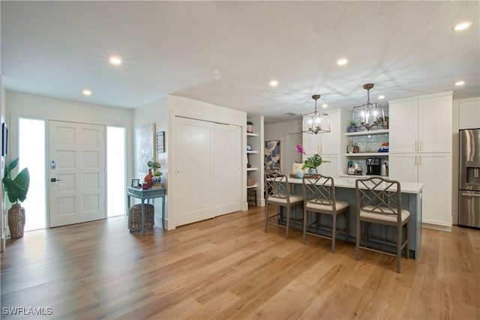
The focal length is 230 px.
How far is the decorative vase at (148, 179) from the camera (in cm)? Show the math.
Edges: (148, 169), (148, 187)
Physical size ≈ 32.1 cm
Size in the image = 187 - 169 = 18 px
Distance = focal length * physical size / size in the image = 230 * 32.1 / 18 = 410.2 cm
